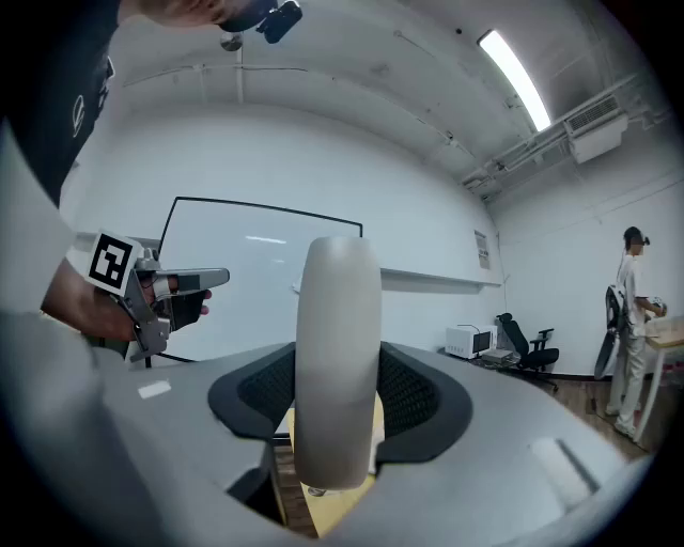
### Which one is less deep in the scene, point (449,342) or point (340,280)?
[a] point (449,342) [b] point (340,280)
[b]

### Estimate the distance from the camera to point (336,134).
[a] 34.6 cm [b] 137.3 cm [c] 68.9 cm
[b]

### Which object, the handset @ (336,363) or point (202,343), has more distance to the camera?
[a] the handset @ (336,363) [b] point (202,343)
[b]

### Are the camera and point (440,205) more than 290 cm apart?
[a] Yes [b] No
[b]

### How far is point (468,216) from where the picture was taken?
[a] 348.3 cm [b] 650.3 cm [c] 186.6 cm [d] 99.9 cm
[c]

